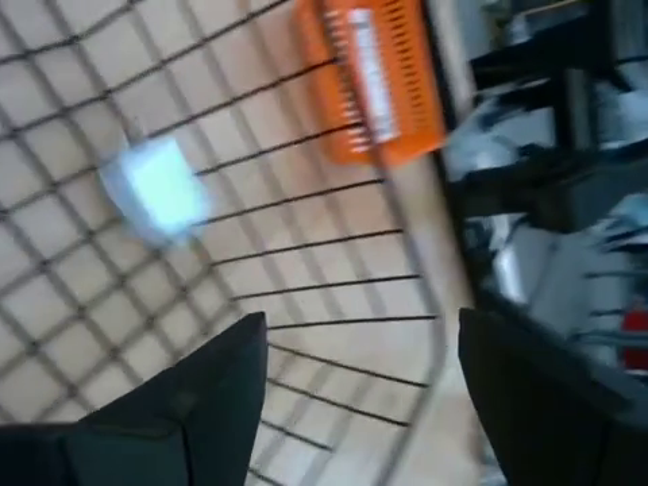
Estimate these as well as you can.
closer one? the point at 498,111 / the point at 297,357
The point at 297,357.
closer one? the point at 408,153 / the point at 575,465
The point at 575,465.
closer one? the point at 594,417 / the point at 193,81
The point at 594,417.
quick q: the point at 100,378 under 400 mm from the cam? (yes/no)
Yes.
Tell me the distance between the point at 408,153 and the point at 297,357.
~192 mm.
